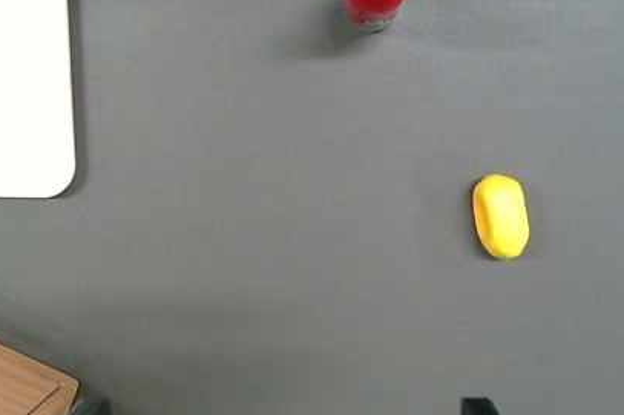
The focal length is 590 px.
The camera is 587 millimetres above the table.
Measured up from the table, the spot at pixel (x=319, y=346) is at 0 millimetres.
